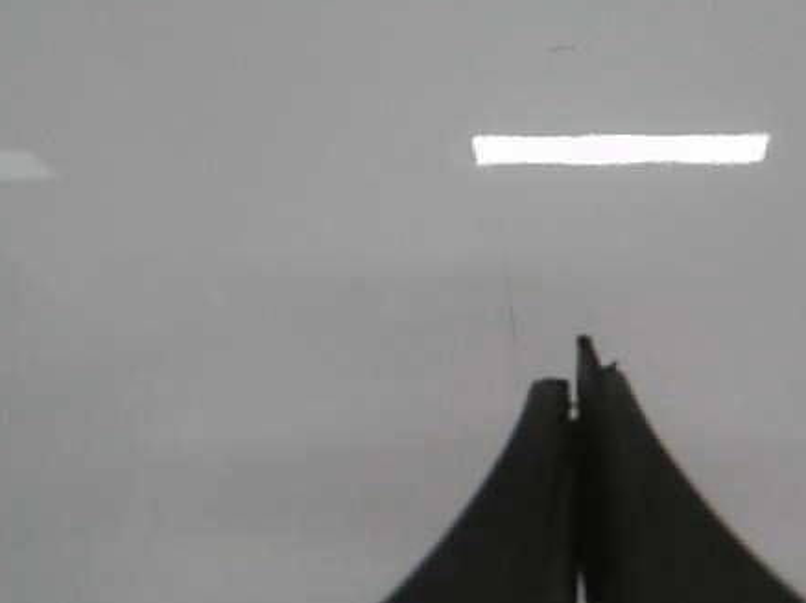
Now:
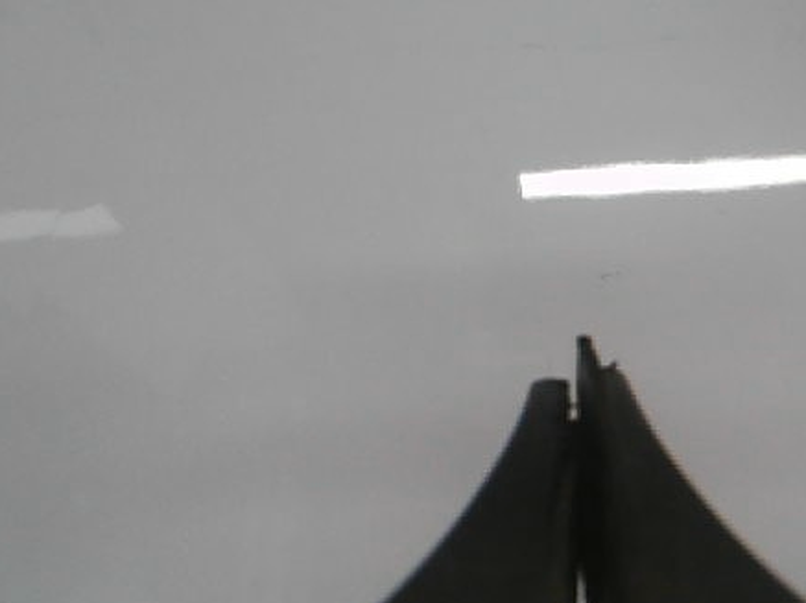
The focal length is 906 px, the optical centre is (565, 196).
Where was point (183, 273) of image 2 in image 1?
[45, 17]
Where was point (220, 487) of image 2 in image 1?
[77, 268]
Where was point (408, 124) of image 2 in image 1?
out of view
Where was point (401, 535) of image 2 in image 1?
[294, 330]
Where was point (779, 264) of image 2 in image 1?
[757, 40]
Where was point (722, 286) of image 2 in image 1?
[690, 62]
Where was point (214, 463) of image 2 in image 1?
[72, 240]
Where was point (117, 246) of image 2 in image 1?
out of view
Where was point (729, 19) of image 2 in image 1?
out of view
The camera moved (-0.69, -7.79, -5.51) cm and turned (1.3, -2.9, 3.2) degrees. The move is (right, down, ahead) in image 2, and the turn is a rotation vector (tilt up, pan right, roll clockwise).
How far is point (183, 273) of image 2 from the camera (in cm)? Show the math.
Same point in image 1: (45, 17)
Lens distortion: small
With the camera's turn undone = (45, 17) rotated by (-1.3, 2.9, -3.2) degrees = (98, 70)
Disparity in y = 70 − 273 = -203 px
Pixels from centre = 70 − 196 = -126 px
Depth = (focal length × move down − pixels from centre × move ahead) ÷ disparity = (906 × (-7.79) − (-126) × (-5.51)) ÷ (-203) = (-7057.74 − 694.26) ÷ (-203) = -7752 ÷ (-203) = 38.2 cm
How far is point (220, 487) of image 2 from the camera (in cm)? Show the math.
Same point in image 1: (77, 268)
Lens distortion: small
With the camera's turn undone = (77, 268) rotated by (-1.3, 2.9, -3.2) degrees = (139, 312)
Disparity in y = 312 − 487 = -175 px
Pixels from centre = 312 − 196 = 116 px
Depth = (focal length × move down − pixels from centre × move ahead) ÷ disparity = (906 × (-7.79) − 116 × (-5.51)) ÷ (-175) = (-7057.74 − (-639.16)) ÷ (-175) = -6418.58 ÷ (-175) = 36.7 cm
